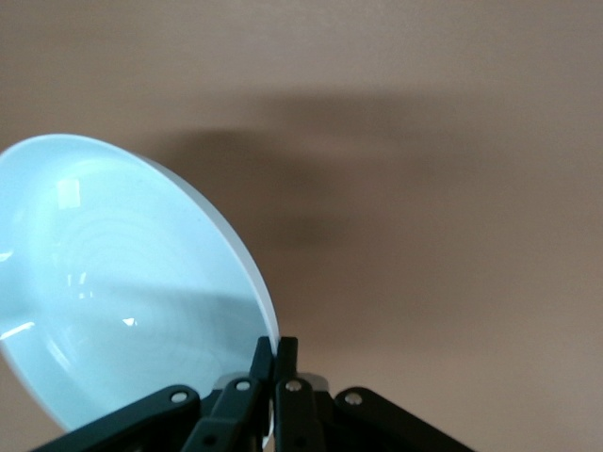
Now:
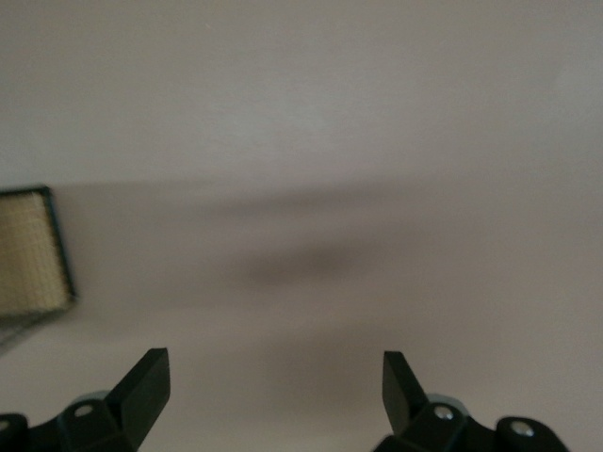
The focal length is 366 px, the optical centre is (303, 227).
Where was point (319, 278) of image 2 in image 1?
[214, 175]
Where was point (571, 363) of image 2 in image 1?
[565, 337]
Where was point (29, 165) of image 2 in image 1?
out of view
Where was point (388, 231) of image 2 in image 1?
[330, 111]
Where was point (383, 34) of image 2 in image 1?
out of view
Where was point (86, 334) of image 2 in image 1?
out of view
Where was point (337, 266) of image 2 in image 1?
[243, 159]
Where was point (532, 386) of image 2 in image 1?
[504, 359]
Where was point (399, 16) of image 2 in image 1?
out of view
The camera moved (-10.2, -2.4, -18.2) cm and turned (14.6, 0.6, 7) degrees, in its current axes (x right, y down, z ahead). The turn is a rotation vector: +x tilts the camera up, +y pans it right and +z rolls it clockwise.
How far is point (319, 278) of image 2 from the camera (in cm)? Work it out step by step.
In image 1: (214, 175)
Lens distortion: small
Corrected for the turn = (214, 175) rotated by (-14.6, -0.6, -7) degrees = (210, 280)
Disparity in x = 210 - 319 = -109 px
Pixels from centre = 210 - 303 = -93 px
Depth = (focal length * move right - pixels from centre * move ahead) / disparity = (366 * (-10.2) - (-93) * (-18.2)) / (-109) = (-3733.2 - 1692.6) / (-109) = -5425.8 / (-109) = 49.8 cm
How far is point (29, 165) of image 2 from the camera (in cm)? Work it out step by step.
In image 1: out of view, so can't triangulate
Depth ~ 45.5 cm
